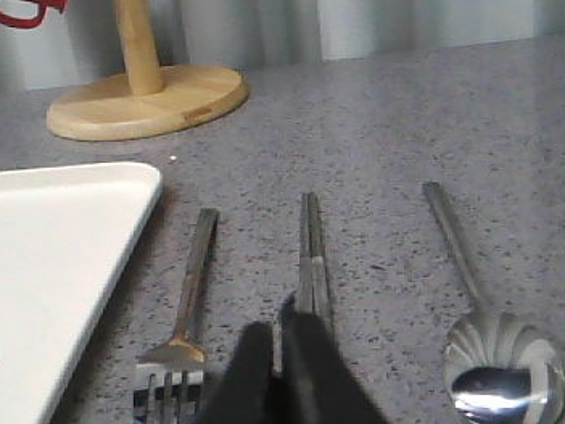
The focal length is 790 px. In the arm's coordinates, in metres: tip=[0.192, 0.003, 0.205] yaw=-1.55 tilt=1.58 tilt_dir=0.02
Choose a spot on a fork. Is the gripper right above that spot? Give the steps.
Fork: pixel (181, 342)
Spot straight below the gripper: below the picture
Gap right in the picture ~ -0.047 m
Gap up in the picture ~ 0.144 m
Picture right, in the arm's axes = (cos(yaw), sin(yaw)) = (cos(-1.55), sin(-1.55)) = (0.021, -1.000)
Picture up, in the arm's axes = (-sin(yaw), cos(yaw)) = (1.000, 0.021)
Move = gap right * picture right + gap up * picture up = -0.047 * (0.021, -1.000) + 0.144 * (1.000, 0.021) = (0.143, 0.050) m
Goal = tip + move = (0.192, 0.003) + (0.143, 0.050) = (0.335, 0.053) m
Distance to move = sqrt(0.143**2 + 0.050**2) = 0.151 m
Lined up (within 0.02 m)? 0.151 >= 0.02, so no
